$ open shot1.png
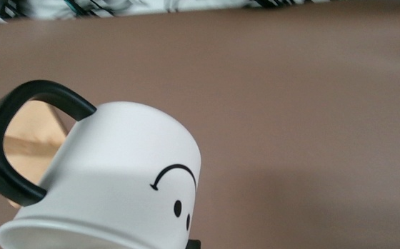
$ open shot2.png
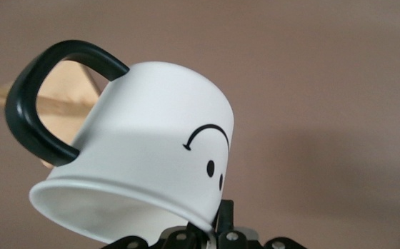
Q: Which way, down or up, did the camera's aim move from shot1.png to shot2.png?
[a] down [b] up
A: [a]
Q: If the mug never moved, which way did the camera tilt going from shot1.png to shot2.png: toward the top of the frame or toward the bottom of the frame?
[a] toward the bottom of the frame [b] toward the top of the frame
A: [a]
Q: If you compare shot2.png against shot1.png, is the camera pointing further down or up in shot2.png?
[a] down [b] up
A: [a]
